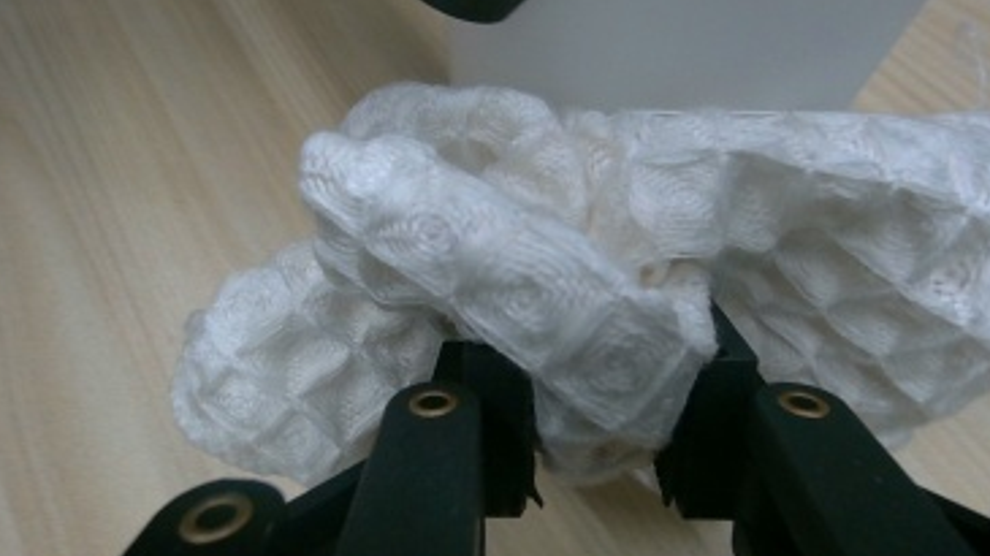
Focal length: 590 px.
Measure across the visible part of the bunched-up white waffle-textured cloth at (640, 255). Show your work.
Actual span ≈ 4.9 cm
Endpoints: (640, 112), (640, 465)
Span in the image = 465 - 112 = 353 px
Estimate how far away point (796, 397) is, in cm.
7.2
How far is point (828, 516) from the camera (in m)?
0.052
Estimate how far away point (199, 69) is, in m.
0.173
